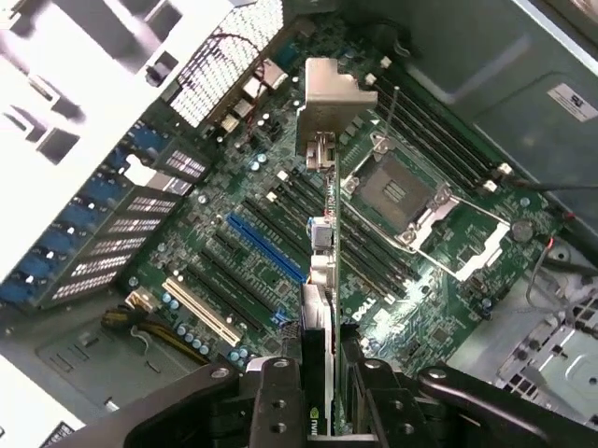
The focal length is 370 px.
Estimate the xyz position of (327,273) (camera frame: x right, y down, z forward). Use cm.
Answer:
(1.2, 1.8, 15.0)

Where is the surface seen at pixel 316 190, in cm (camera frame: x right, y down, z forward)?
(1.7, -3.4, 33.4)

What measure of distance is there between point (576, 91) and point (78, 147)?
0.952 ft

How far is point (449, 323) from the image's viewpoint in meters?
0.341

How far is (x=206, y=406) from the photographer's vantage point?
0.301 ft

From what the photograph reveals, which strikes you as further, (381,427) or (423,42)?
(423,42)

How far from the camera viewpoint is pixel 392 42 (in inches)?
12.50

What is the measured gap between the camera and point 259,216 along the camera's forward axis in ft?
1.080

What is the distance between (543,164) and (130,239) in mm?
349

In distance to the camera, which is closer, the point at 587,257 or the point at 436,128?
the point at 436,128

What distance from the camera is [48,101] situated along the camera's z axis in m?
0.328

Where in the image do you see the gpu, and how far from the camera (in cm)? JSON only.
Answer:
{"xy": [320, 279], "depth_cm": 15.2}

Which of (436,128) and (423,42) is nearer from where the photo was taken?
(423,42)

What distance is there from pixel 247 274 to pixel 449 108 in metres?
0.241

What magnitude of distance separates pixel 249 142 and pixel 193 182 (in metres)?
0.062

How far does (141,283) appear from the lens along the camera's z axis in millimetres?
340

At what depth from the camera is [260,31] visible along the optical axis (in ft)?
0.888

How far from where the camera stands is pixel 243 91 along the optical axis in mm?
312
